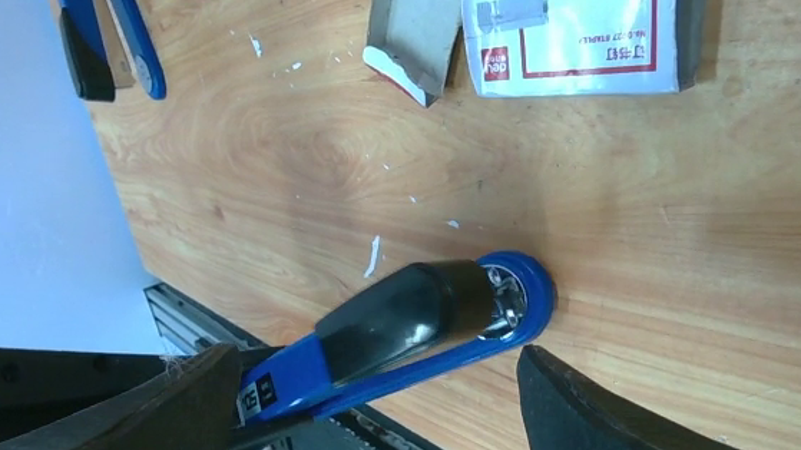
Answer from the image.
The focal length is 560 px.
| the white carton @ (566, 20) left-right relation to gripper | right |
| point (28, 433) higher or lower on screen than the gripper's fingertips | lower |
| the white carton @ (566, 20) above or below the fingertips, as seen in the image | above |
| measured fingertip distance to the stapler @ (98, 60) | 39.4 centimetres |
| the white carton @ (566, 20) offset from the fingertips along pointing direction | 7.3 centimetres |
